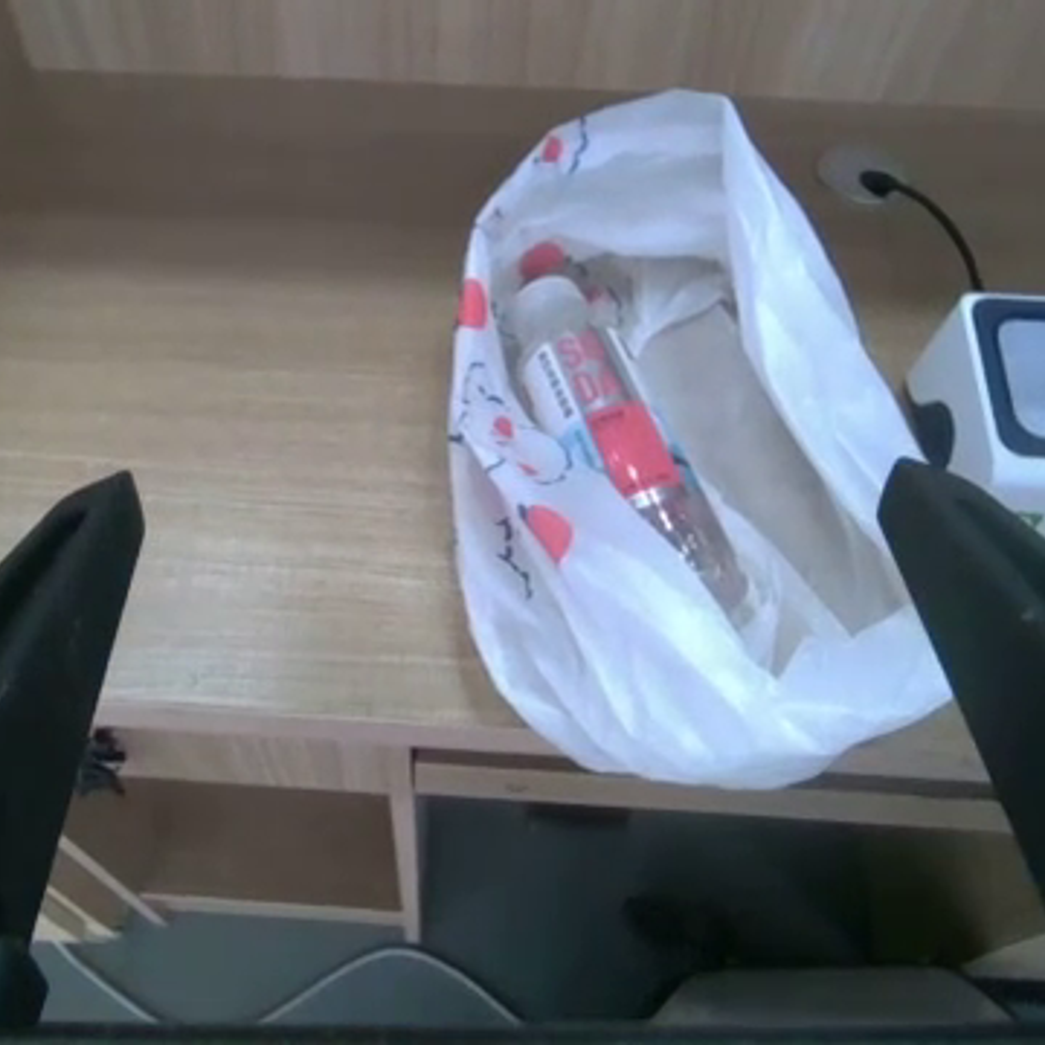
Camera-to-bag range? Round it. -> Approx. 13 inches.
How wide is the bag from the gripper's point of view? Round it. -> Approx. 8 inches.
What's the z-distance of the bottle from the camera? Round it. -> Approx. 17 inches.
